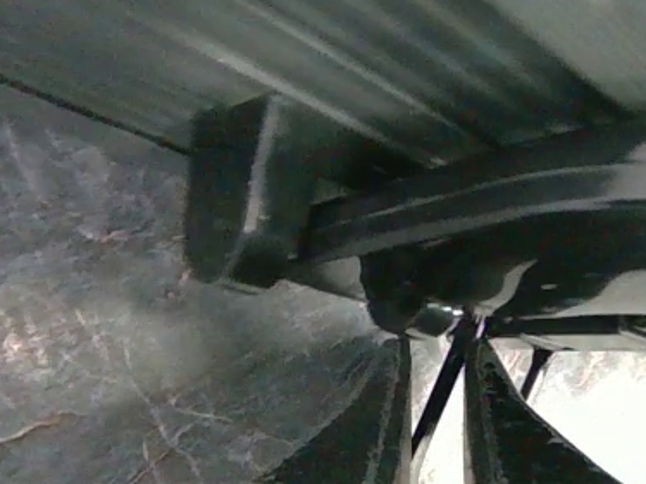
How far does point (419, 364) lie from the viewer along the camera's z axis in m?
0.157

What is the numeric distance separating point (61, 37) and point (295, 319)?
75mm

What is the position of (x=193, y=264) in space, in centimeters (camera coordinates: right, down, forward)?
(-1.3, 0.2, 8.3)

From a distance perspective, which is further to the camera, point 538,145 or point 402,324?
point 402,324

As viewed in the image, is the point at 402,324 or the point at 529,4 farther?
the point at 402,324

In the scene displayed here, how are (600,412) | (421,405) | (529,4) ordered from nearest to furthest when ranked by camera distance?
(529,4) < (421,405) < (600,412)

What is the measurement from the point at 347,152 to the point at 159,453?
64 millimetres

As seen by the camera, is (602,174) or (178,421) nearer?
(602,174)

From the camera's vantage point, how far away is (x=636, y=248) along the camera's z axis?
65mm

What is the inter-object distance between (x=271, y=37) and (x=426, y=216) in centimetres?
2.1

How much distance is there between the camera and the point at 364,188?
0.259 ft

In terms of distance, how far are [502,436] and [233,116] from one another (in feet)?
0.166

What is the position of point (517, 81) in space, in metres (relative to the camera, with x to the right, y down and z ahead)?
(0.017, -0.014, 0.063)

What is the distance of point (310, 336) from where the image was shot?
0.141 meters

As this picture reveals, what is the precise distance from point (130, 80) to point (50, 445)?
0.188ft

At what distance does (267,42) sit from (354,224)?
0.78 inches

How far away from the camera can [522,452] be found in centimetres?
8.6

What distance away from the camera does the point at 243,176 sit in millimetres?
77

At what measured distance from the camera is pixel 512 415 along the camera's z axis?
98mm

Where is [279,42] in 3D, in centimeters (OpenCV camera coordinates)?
(-0.3, -1.7, 6.6)

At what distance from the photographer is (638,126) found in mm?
60

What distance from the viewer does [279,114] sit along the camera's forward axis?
0.076 metres

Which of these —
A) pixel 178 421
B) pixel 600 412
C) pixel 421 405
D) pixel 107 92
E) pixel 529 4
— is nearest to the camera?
pixel 529 4
